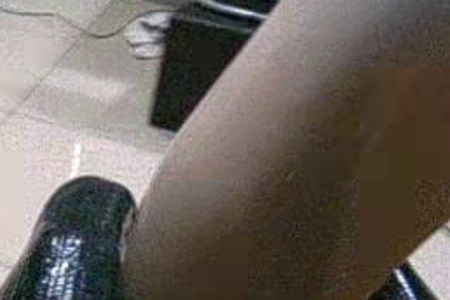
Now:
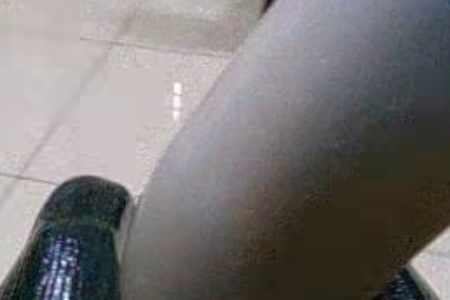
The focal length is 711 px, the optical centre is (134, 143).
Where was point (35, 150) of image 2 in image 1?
out of view
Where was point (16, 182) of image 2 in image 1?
out of view
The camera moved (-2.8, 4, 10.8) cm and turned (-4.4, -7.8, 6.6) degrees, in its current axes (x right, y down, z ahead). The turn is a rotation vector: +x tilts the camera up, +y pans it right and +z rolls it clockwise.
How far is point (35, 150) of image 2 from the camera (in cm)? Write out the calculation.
In image 1: out of view, so can't triangulate
Depth ≈ 119.7 cm
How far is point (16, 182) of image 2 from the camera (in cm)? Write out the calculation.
In image 1: out of view, so can't triangulate
Depth ≈ 112.5 cm
